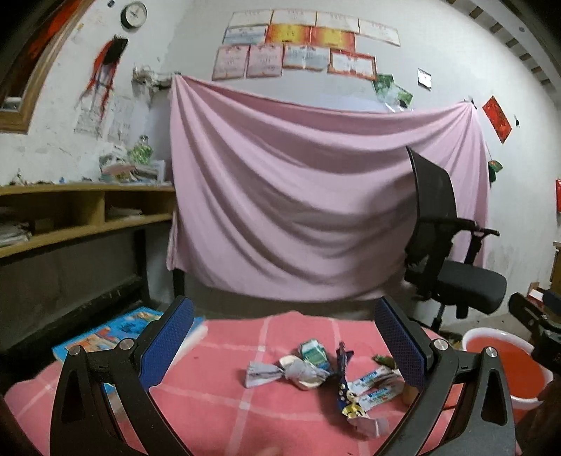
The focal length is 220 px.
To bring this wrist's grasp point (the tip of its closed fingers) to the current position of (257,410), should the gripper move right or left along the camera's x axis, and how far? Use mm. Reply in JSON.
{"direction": "left", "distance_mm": 22}

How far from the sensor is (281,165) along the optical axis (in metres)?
0.95

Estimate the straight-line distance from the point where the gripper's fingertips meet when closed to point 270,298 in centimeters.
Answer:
90.7

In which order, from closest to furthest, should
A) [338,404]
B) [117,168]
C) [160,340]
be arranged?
[160,340]
[338,404]
[117,168]

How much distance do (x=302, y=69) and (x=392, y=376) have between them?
128.6cm

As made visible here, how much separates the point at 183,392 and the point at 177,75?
1333 mm

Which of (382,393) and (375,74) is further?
(375,74)

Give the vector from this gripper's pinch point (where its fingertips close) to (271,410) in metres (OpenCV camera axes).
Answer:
(-0.008, 0.125, 0.021)

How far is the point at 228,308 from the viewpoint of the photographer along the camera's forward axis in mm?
1099

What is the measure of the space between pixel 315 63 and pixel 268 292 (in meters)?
1.24

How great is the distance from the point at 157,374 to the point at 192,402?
0.14m

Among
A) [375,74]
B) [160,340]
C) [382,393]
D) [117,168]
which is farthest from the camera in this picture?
[375,74]

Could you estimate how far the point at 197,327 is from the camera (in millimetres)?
279

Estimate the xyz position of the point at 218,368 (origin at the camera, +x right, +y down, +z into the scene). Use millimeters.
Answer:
(-71, 148, 203)

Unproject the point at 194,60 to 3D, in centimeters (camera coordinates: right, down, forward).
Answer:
(-53.7, -108.9, 92.1)

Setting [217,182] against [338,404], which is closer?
[338,404]

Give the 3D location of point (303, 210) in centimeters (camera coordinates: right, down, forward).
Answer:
(9.6, -11.4, 94.3)

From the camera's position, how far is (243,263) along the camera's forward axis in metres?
0.98

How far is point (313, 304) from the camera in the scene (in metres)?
1.08

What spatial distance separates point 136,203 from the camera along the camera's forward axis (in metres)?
0.86

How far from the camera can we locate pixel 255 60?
91.1cm

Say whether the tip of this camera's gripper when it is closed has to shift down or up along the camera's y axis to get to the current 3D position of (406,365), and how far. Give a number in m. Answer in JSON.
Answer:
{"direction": "down", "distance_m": 0.017}

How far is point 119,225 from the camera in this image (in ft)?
1.97

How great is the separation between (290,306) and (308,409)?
3.105ft

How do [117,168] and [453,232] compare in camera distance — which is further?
[117,168]

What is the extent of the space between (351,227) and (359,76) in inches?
33.57

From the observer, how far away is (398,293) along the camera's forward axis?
3.275 ft
